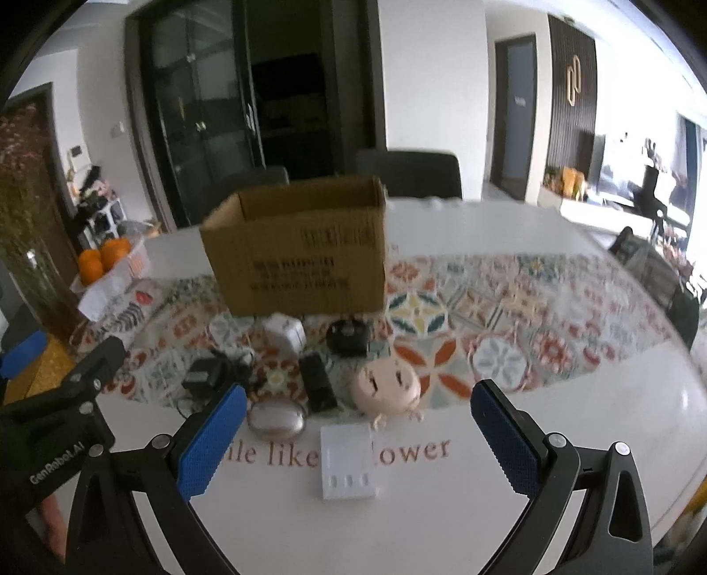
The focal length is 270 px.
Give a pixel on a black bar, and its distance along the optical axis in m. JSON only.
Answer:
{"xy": [317, 389], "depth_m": 0.265}

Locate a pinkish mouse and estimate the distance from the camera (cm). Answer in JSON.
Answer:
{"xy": [276, 418], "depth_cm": 23.8}

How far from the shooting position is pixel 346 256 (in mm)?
319

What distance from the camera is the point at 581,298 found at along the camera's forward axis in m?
0.369

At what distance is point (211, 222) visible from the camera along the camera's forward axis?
323mm

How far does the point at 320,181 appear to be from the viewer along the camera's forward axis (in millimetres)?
395

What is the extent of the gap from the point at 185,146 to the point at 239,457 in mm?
1851

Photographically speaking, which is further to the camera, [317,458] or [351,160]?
[351,160]

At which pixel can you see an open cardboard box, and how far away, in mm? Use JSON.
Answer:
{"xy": [301, 252], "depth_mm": 318}

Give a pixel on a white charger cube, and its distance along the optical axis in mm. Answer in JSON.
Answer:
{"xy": [285, 332], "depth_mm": 305}

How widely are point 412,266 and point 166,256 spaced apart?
2.029 feet

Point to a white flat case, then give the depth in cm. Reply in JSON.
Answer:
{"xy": [347, 462], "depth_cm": 21.5}

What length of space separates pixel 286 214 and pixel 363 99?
1359 millimetres

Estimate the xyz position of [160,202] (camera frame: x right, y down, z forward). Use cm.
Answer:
(-134.7, -69.9, 140.6)

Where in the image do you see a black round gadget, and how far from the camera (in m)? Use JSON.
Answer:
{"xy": [349, 339], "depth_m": 0.317}

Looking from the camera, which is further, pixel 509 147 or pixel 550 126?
pixel 509 147

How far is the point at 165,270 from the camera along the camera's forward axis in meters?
0.531

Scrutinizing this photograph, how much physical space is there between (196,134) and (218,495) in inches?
72.75

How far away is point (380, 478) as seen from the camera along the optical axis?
0.215 m

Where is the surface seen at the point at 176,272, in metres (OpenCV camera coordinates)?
(-0.413, -0.074, 0.517)

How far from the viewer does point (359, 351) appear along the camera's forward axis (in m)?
0.312

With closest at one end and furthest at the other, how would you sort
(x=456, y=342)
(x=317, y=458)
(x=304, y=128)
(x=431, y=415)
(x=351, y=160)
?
(x=317, y=458) < (x=431, y=415) < (x=456, y=342) < (x=351, y=160) < (x=304, y=128)

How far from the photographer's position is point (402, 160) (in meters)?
0.804
